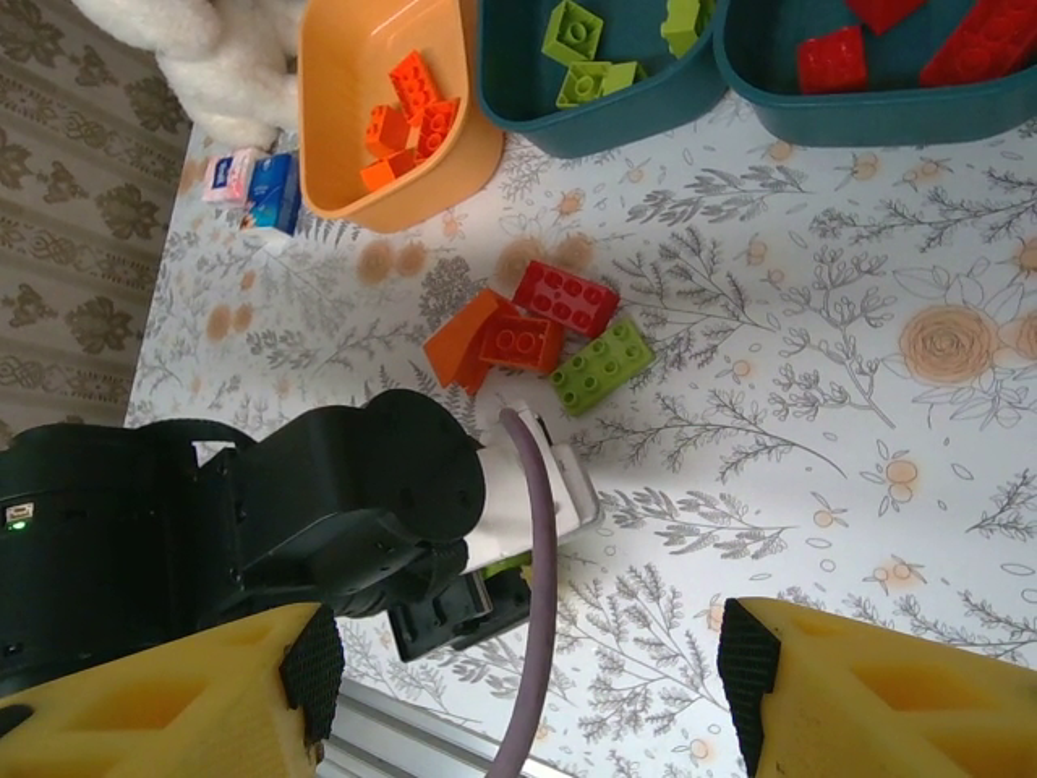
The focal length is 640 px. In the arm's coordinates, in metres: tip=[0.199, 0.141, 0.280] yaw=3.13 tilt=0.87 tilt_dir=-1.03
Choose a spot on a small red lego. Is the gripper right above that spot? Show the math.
Small red lego: at (992, 44)
Going straight down, the gripper lands at: (816, 578)
Offset right in the picture ~ 0.113 m
Offset up in the picture ~ 0.239 m
Picture right, in the arm's axes = (cos(yaw), sin(yaw)) = (cos(3.13), sin(3.13)) = (-1.000, 0.012)
Picture up, in the arm's axes = (-sin(yaw), cos(yaw)) = (-0.012, -1.000)
Move = offset right * picture right + offset up * picture up = 0.113 * (-1.000, 0.012) + 0.239 * (-0.012, -1.000) = (-0.116, -0.238) m
Target = tip + move = (0.199, 0.141) + (-0.116, -0.238) = (0.083, -0.097) m
Distance to move = sqrt((-0.116)**2 + (-0.238)**2) = 0.265 m
Lined up (within 0.02 m)? 0.265 >= 0.02, so no
